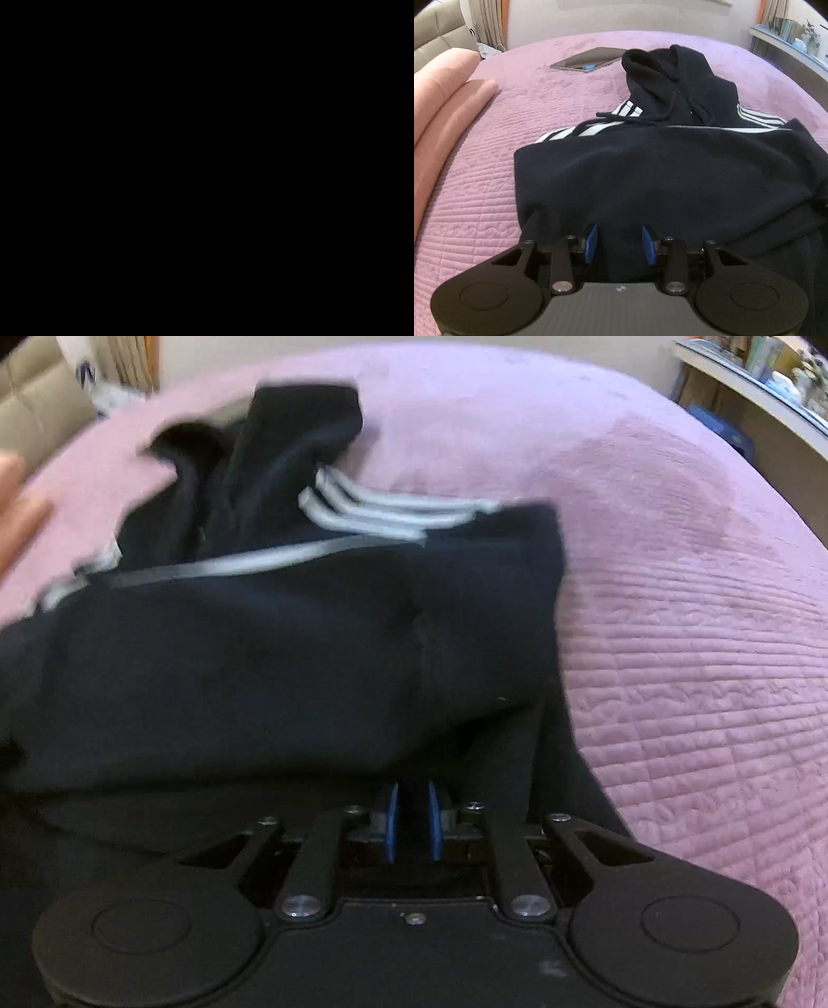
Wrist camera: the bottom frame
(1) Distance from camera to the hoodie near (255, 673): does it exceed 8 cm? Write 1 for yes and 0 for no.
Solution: 1
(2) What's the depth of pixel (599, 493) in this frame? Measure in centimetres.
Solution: 31 cm or so.
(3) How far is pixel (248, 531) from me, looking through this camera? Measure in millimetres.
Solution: Its depth is about 248 mm.
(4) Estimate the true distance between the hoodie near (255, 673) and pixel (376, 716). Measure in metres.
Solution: Looks like 0.06 m.
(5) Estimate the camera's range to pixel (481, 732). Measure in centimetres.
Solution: I'd say 16 cm.
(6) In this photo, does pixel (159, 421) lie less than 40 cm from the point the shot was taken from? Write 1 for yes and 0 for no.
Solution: 0
